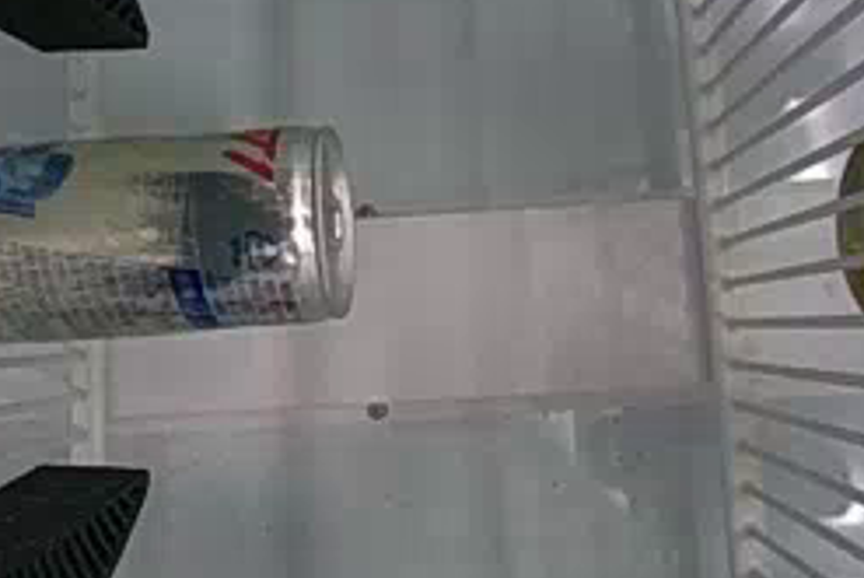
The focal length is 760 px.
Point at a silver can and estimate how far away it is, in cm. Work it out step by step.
Position in the image: (110, 236)
Edges: (68, 146), (80, 338)
Apparent size = √((80 - 68)² + (338 - 146)²) = 192 px
Real size ≈ 4.9 cm
Distance = focal length × real size / apparent size = 760 × 4.9 / 192 = 19.4 cm
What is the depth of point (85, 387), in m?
0.337
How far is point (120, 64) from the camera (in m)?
0.368
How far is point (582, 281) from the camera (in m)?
0.337
